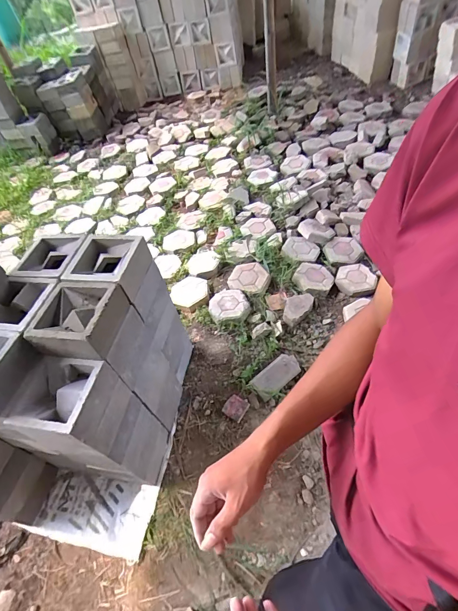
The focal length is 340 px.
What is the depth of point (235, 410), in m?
1.36
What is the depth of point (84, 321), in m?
0.89
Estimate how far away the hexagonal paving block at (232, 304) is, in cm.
168.0
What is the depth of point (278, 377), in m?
1.39
